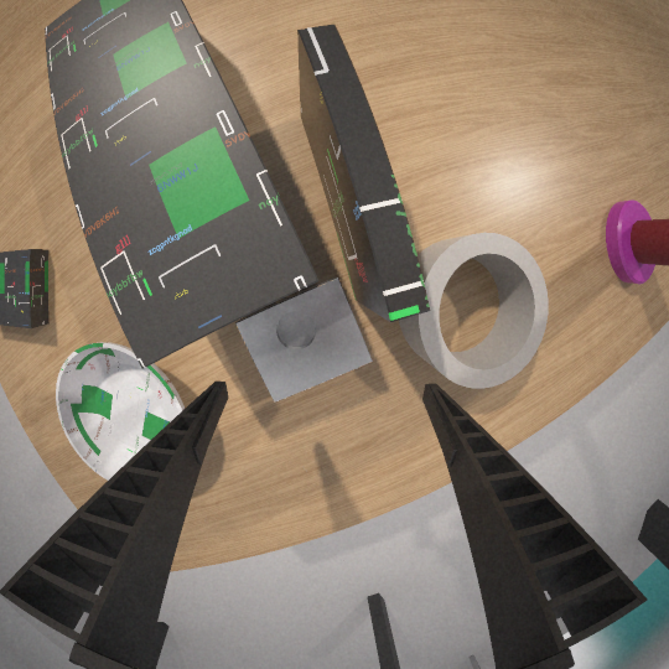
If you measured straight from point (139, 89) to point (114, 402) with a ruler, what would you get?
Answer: 235 millimeters.
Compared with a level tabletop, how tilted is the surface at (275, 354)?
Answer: 0°.
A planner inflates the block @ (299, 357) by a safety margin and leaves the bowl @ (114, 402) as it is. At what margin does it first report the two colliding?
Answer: 61 millimeters.
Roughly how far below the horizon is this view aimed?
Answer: 78°.
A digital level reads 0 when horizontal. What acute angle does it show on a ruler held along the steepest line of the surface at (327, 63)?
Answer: 0°.
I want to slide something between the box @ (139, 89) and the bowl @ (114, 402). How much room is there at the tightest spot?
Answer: 33 millimeters.
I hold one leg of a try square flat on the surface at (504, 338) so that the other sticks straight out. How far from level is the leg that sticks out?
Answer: 0°.
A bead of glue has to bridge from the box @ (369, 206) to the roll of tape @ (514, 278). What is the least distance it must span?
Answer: 15 millimeters.
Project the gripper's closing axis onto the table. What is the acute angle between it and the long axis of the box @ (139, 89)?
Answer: 65°.
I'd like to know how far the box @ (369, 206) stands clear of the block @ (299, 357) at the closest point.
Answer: 7 millimeters.
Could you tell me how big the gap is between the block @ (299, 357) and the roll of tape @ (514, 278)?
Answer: 31 millimeters.
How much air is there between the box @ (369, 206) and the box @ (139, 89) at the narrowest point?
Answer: 23 millimeters.
